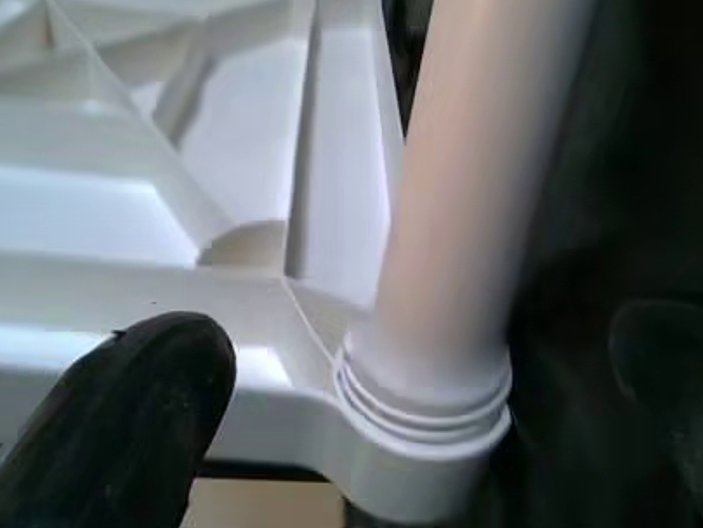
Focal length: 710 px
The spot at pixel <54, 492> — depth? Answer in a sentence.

That's 6.1 centimeters.

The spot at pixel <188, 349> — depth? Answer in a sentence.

That's 8.9 centimeters.

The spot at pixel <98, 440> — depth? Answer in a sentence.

That's 6.7 centimeters.

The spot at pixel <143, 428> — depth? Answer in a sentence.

That's 7.2 centimeters.

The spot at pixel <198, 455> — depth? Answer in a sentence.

That's 9.0 centimeters.

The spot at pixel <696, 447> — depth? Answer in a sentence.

That's 8.2 centimeters.

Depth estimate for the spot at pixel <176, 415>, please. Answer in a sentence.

The spot at pixel <176, 415> sits about 8.0 centimeters away.

